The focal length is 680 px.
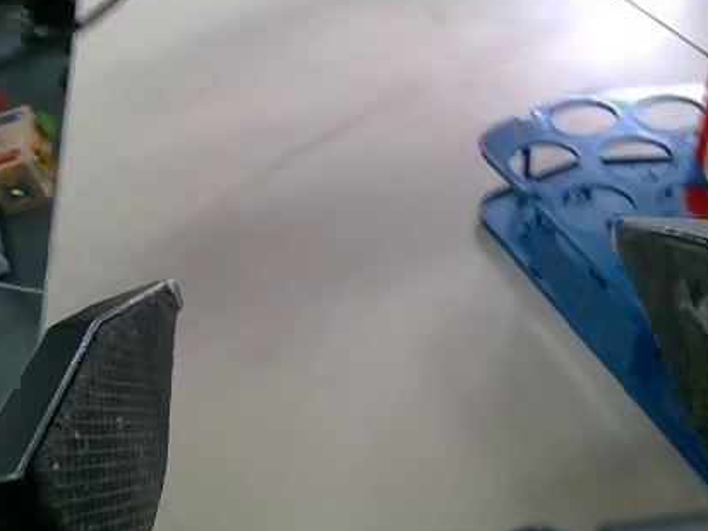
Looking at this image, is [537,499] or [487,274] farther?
[487,274]

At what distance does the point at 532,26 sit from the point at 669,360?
16.51 inches

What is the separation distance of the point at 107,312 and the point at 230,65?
415 millimetres

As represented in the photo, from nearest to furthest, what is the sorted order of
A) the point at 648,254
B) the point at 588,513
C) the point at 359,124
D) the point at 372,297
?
the point at 648,254 → the point at 588,513 → the point at 372,297 → the point at 359,124

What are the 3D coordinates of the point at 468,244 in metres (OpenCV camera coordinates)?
(0.053, -0.010, 0.317)

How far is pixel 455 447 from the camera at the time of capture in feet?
0.800

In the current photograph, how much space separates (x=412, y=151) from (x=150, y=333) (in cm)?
29.8

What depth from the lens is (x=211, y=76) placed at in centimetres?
45.8

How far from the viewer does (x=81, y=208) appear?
36.7 centimetres

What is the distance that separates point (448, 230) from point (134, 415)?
0.256 meters

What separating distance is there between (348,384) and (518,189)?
10.7 cm

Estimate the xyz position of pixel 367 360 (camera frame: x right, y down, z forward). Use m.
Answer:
(0.005, 0.038, 0.274)

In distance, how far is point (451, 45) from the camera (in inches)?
17.87

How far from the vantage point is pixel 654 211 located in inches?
10.38

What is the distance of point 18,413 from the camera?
0.065 metres

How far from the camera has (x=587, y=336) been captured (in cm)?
26.4

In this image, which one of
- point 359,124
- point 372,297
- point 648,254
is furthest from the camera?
point 359,124

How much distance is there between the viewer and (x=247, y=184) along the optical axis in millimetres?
367

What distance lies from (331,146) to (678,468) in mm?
240

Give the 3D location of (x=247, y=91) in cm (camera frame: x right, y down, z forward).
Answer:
(-6.9, -11.4, 43.8)

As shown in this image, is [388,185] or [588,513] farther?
[388,185]

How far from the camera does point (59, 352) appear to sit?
0.239 feet

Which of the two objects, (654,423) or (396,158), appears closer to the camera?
(654,423)
